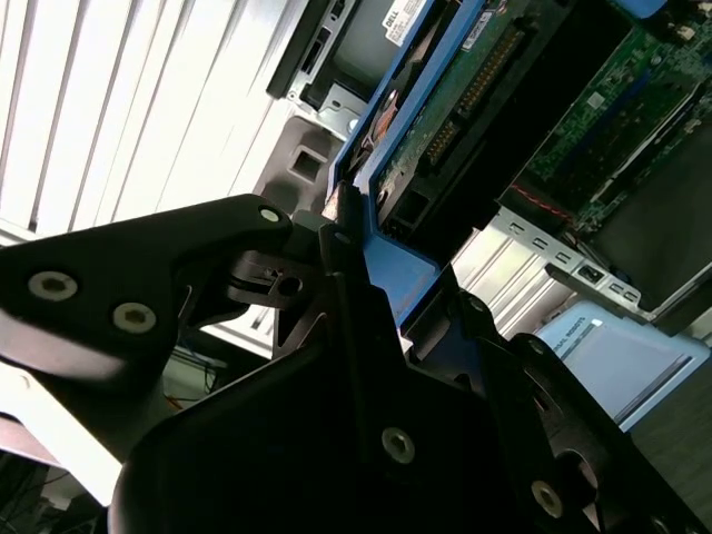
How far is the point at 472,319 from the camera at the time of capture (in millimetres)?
122

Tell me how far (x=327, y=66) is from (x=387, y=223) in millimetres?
157

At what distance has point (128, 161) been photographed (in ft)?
1.507

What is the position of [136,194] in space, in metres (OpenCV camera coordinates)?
(-0.239, -0.076, 0.479)

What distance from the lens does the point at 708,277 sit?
1.069 ft

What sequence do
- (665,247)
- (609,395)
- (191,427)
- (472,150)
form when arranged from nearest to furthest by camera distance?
(191,427) → (472,150) → (665,247) → (609,395)

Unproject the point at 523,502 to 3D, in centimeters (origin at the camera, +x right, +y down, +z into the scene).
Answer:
(2.7, 3.8, 6.9)

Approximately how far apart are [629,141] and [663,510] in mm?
364

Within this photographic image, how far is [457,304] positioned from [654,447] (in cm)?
245.4

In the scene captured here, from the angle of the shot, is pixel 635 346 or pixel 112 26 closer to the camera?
pixel 112 26

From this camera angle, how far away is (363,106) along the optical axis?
265mm

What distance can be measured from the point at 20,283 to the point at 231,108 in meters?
0.401

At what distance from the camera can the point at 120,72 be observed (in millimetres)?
414

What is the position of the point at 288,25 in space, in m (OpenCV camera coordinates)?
(-0.059, -0.213, 0.391)

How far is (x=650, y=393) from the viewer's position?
0.589m

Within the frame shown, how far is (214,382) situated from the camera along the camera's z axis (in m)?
1.458

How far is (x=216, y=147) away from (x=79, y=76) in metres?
0.140

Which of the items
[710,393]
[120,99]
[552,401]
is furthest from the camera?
[710,393]

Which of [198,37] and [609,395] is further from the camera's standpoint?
[609,395]

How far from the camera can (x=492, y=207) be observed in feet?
0.451

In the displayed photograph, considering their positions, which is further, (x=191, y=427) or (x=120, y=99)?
(x=120, y=99)

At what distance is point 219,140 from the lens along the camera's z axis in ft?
1.465

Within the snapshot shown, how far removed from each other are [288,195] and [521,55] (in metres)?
0.370
